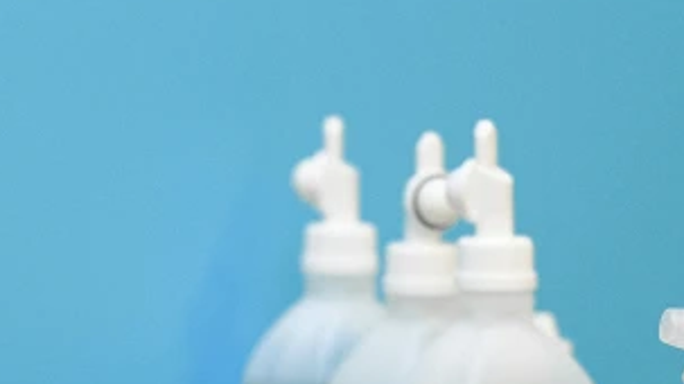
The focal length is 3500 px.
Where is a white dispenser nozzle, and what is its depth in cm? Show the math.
Position in the image: (486, 217)
Edge pixels: (475, 127), (502, 290)
Size in the image = sqrt((502 - 475)^2 + (290 - 127)^2) = 165 px
True size: about 7.1 cm
Distance = focal length * true size / size in the image = 3500 * 7.1 / 165 = 150.6 cm
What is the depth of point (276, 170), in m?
1.69
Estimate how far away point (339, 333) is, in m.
1.64
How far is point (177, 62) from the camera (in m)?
1.66
